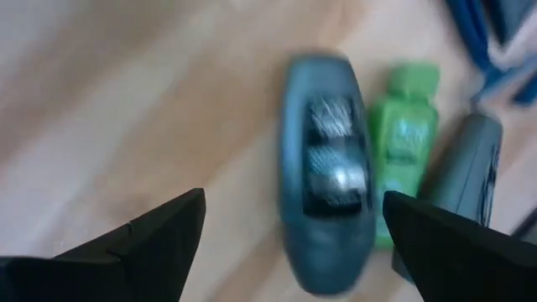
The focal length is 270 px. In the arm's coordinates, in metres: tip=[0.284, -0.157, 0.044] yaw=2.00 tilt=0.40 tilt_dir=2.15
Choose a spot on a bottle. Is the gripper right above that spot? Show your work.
Bottle: at (404, 114)
Going straight down, the gripper lands at: (291, 196)
Error right in the picture ≈ 0.064 m
Error up in the picture ≈ 0.029 m
Picture right, in the arm's axes = (cos(yaw), sin(yaw)) = (cos(2.00), sin(2.00)) = (-0.416, 0.909)
Picture up, in the arm's axes = (-sin(yaw), cos(yaw)) = (-0.909, -0.416)
Move = error right × picture right + error up × picture up = 0.064 × (-0.416, 0.909) + 0.029 × (-0.909, -0.416) = (-0.053, 0.046) m
Goal = tip + move = (0.284, -0.157) + (-0.053, 0.046) = (0.231, -0.111) m
Distance to move = √((-0.053)² + 0.046²) = 0.070 m
Lined up (within 0.02 m)? 0.070 ≥ 0.02, so no
